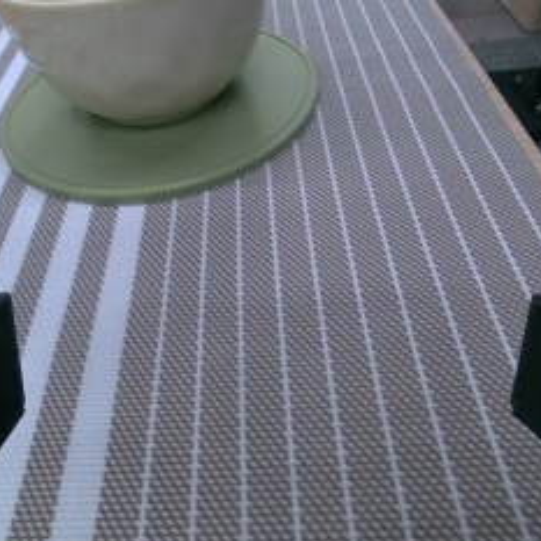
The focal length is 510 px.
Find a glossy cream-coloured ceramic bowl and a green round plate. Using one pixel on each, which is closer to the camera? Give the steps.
Glossy cream-coloured ceramic bowl: at (140, 59), depth: about 18.7 cm
Green round plate: at (96, 161), depth: about 22.2 cm
Comparison: 18.7 < 22.2
Closer: glossy cream-coloured ceramic bowl
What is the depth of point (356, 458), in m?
0.129
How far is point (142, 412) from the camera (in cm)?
14.6
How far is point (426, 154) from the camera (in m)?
0.204
